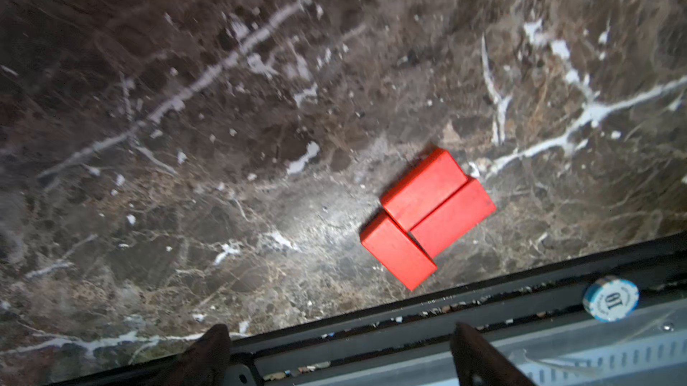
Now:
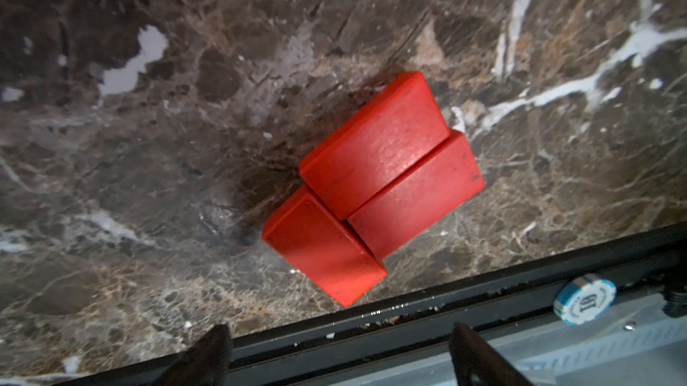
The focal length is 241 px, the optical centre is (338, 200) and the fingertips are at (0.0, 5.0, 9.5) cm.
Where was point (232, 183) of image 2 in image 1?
[342, 213]
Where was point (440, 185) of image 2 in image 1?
[465, 209]
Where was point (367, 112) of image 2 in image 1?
[417, 171]
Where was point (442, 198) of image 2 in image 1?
[467, 217]
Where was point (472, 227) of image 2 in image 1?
[496, 237]
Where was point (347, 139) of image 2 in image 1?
[407, 186]
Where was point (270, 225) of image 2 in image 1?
[364, 237]
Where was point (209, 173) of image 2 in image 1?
[331, 208]
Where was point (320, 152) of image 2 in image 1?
[392, 193]
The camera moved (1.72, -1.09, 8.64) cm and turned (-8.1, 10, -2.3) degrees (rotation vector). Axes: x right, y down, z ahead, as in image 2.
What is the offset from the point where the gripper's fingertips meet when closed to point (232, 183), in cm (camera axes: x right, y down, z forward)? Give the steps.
Match in image 1: (342, 213)
Lens distortion: small
With the camera's turn undone = (342, 213) rotated by (8.1, -10, 2.3) degrees = (300, 178)
Shift in x = 300 - 232 = 68 px
Pixels from centre = 300 - 338 = -38 px
Depth = (focal length * move right - pixels from centre * move ahead) / shift = (241 * 1.72 - (-38) * 8.64) / 68 = (414.52 - (-328.32)) / 68 = 742.84 / 68 = 10.9 cm
Right of the camera = (x - centre x) * depth / focal length = (232 - 338) * 10.9 / 241 = -4.8 cm
Down from the camera = (y - centre y) * depth / focal length = (183 - 200) * 10.9 / 241 = -0.8 cm
From the fingertips = (right, down, depth) - fingertips = (-4.8, -0.8, 10.9) - (0.0, 5.0, 9.5) = (-4.8, -5.8, 1.4) cm
Would the fingertips close on that exact spot? no
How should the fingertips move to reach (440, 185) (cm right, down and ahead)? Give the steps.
Match in image 1: (465, 209)
Lens distortion: small
With the camera's turn undone = (465, 209) rotated by (8.1, -10, 2.3) degrees = (416, 179)
Shift in x = 416 - 440 = -24 px
Pixels from centre = 416 - 338 = 78 px
Depth = (focal length * move right - pixels from centre * move ahead) / shift = (241 * 1.72 - 78 * 8.64) / (-24) = (414.52 - 673.92) / (-24) = -259.4 / (-24) = 10.8 cm
Right of the camera = (x - centre x) * depth / focal length = (440 - 338) * 10.8 / 241 = 4.6 cm
Down from the camera = (y - centre y) * depth / focal length = (185 - 200) * 10.8 / 241 = -0.7 cm
From the fingertips = (right, down, depth) - fingertips = (4.6, -0.7, 10.8) - (0.0, 5.0, 9.5) = (4.6, -5.7, 1.3) cm
Would the fingertips close on that exact spot? no
